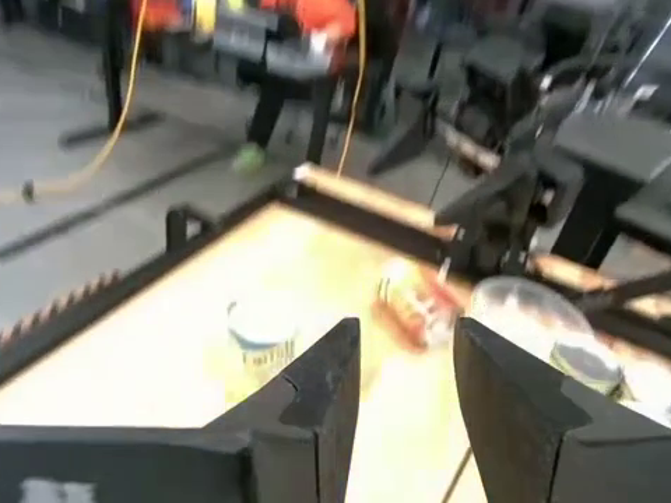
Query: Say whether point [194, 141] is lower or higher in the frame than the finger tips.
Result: higher
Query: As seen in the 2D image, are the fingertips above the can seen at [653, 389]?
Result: yes
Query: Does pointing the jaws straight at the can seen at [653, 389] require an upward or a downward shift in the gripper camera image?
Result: down
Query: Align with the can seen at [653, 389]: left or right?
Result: right
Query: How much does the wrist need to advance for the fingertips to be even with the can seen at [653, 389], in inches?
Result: 10.6 inches
